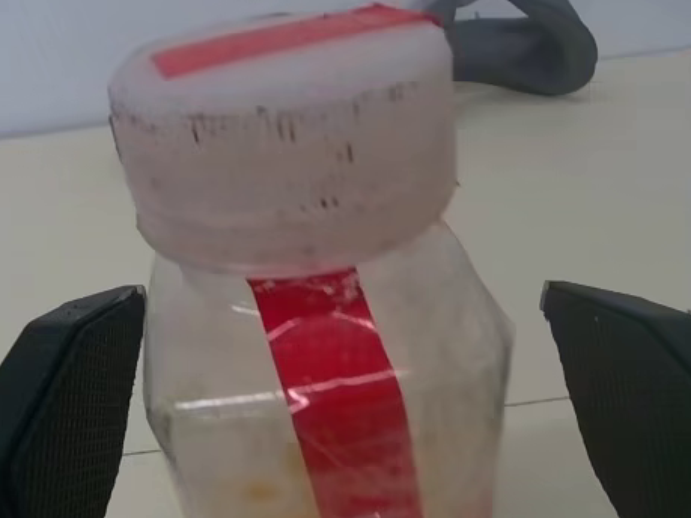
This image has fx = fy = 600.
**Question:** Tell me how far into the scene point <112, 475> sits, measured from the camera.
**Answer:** I'd estimate 78 millimeters.

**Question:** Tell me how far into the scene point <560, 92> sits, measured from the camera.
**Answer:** I'd estimate 466 millimeters.

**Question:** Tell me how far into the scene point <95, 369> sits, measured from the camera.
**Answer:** I'd estimate 74 millimeters.

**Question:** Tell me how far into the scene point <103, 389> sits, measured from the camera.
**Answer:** I'd estimate 77 millimeters.

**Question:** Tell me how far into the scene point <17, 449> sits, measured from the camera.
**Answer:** I'd estimate 56 millimeters.

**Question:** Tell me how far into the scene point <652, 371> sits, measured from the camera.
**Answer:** I'd estimate 75 millimeters.

